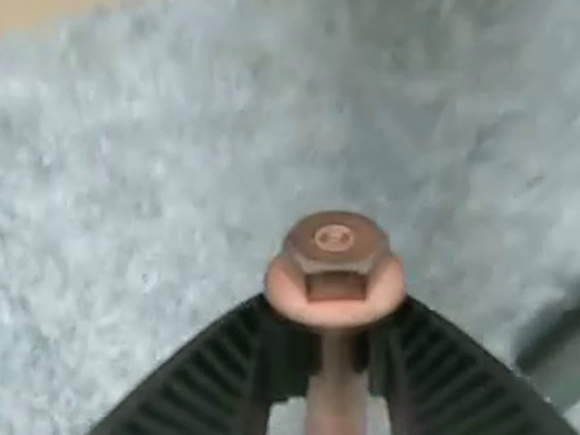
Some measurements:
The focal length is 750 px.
Estimate how far the spot at pixel (537, 39) lies from the copper bolt @ (330, 279) in the physical scene. In millimeters, please.
101
Estimate how far the spot at pixel (565, 312) lies from the spot at pixel (107, 69) in the physical scene. In millimeters, please.
131
Estimate how far the spot at pixel (414, 232) lies from the spot at pixel (357, 25) in the physical scene. In millimeters, please.
54
Estimate how far the spot at pixel (370, 325) lies from the spot at pixel (185, 0) in the physical scene. In millimeters, please.
101
Can you tell how far the spot at pixel (370, 325) is from the camera? In millimeters, please.
118
Estimate how far from the lens the copper bolt @ (330, 279) is. In millimeters, please.
116
What is the distance between the camera and the spot at pixel (565, 312)? In millimeters, please.
194
How far away does the spot at pixel (107, 69) sit from the point where this was shot? In millimeters, please.
185
